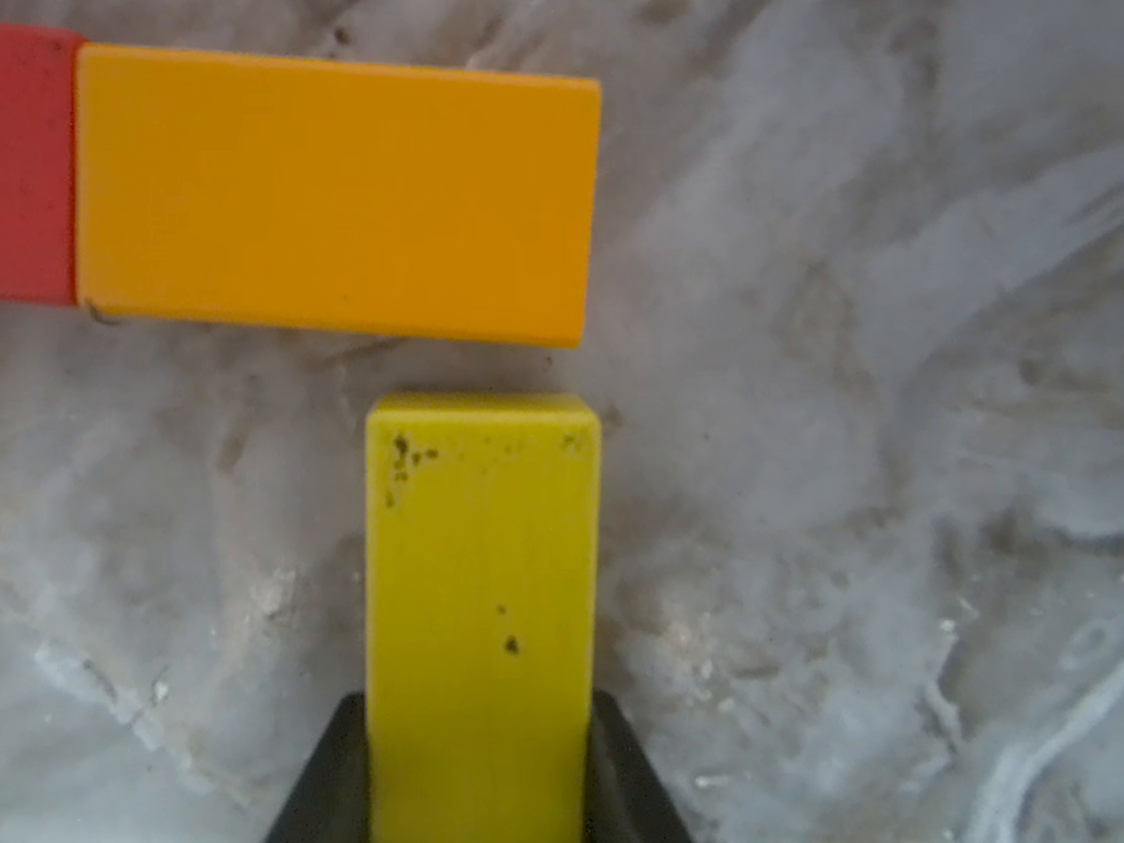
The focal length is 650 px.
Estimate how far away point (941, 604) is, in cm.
9.6
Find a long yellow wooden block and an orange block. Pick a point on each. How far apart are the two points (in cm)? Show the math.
Long yellow wooden block: pixel (482, 467), depth ≈ 7.8 cm
Orange block: pixel (294, 193), depth ≈ 7.6 cm
Difference across the image ≈ 3.7 cm
Depth difference = 7.8 - 7.6 = 0.2 cm
Distance = sqrt(difference across the image^2 + depth difference^2) = sqrt(3.7^2 + 0.2^2) = 3.7 cm
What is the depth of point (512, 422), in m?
0.077
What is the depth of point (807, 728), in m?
0.099
